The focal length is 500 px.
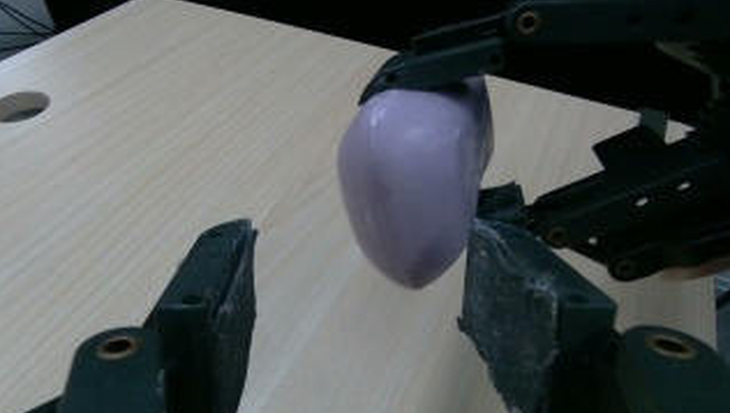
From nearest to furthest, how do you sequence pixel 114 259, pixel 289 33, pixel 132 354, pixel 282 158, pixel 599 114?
1. pixel 132 354
2. pixel 114 259
3. pixel 282 158
4. pixel 599 114
5. pixel 289 33

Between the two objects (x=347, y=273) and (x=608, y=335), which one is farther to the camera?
(x=347, y=273)

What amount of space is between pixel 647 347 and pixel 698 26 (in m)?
0.090

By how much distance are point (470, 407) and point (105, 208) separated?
0.848ft

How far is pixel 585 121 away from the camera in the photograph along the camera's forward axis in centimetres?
45.8

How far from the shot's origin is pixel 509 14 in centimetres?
13.2

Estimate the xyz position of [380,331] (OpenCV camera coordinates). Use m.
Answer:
(0.008, 0.068, 0.273)

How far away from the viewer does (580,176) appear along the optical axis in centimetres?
39.7

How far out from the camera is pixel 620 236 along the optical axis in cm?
15.3

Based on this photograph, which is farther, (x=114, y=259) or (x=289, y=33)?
(x=289, y=33)

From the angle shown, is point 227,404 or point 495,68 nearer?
point 227,404

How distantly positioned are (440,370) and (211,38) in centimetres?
44.0

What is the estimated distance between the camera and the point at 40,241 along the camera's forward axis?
0.297m

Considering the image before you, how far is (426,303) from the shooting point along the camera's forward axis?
290 mm

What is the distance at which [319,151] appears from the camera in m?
0.395

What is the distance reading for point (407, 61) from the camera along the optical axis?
143mm

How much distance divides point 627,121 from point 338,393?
36.8cm

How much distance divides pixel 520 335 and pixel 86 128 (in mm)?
411

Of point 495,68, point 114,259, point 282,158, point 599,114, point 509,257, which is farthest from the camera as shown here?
point 599,114

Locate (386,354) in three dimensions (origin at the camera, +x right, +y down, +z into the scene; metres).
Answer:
(0.011, 0.078, 0.262)

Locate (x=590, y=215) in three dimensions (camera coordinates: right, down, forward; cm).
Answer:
(6.4, 0.3, 14.9)

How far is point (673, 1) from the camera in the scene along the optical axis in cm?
12.2
